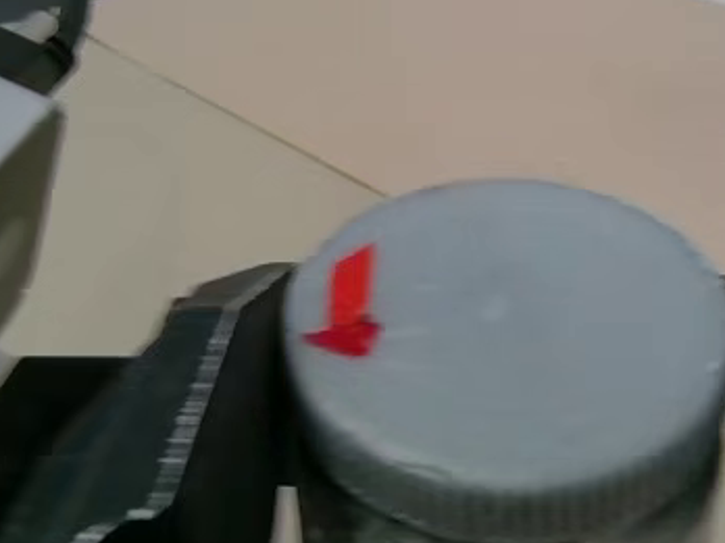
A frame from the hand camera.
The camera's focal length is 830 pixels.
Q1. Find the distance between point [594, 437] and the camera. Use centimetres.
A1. The camera is 7.2 cm from point [594, 437].

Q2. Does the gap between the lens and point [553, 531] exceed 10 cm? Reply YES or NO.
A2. NO

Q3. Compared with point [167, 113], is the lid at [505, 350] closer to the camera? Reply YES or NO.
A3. YES

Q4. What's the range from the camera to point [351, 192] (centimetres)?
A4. Looks like 40.0 cm.

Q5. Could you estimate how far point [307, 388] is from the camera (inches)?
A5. Somewhere near 3.1 in.

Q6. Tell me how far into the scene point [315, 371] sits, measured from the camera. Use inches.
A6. Roughly 3.2 in from the viewpoint.

